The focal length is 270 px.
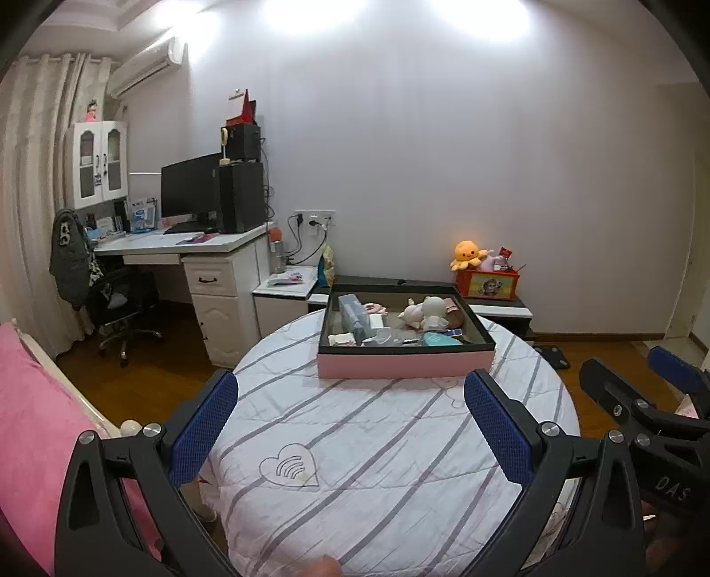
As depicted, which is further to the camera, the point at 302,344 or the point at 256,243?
the point at 256,243

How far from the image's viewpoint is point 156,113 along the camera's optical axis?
137.4cm

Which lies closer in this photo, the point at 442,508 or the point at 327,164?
the point at 442,508

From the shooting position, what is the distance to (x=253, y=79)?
1.243m

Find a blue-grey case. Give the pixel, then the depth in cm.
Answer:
(355, 315), 46.6 cm

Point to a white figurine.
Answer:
[427,310]

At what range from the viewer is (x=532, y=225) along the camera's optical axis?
4.431ft

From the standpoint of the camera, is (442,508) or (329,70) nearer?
(442,508)

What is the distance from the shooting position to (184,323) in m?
1.850

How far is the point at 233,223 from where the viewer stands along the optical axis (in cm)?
128.7

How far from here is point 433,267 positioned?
1559 millimetres

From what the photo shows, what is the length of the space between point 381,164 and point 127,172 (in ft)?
6.944

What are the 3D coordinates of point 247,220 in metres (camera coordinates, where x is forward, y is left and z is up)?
(1.353, 0.535, 0.379)

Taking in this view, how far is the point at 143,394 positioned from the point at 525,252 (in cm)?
241.0

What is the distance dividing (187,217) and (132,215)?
69.6 cm

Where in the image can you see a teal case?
[439, 340]

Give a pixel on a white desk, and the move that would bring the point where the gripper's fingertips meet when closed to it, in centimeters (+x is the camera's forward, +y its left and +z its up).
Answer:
[172,245], offset (104.3, 89.5, 27.2)

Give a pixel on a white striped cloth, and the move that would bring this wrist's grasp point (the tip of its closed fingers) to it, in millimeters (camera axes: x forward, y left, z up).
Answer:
(376, 444), offset (160, -34, -147)

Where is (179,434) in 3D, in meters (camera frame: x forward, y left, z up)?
(0.063, 0.052, -0.044)

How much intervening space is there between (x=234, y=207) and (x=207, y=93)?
0.982 m

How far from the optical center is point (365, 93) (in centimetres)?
122.2

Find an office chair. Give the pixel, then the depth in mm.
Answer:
(120, 306), 1272 mm

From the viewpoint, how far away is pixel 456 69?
1.068 m
